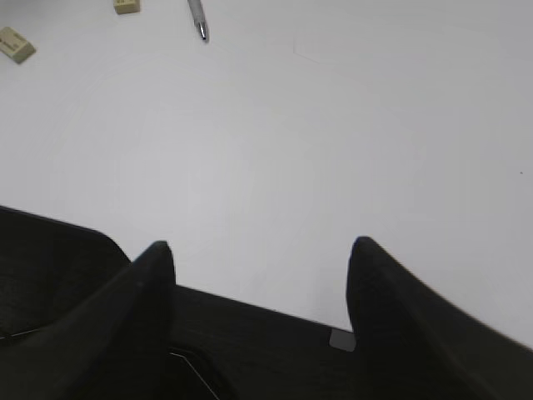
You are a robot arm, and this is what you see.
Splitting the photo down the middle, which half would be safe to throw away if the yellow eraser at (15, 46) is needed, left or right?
Right

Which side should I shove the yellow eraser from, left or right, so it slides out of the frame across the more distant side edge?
Left

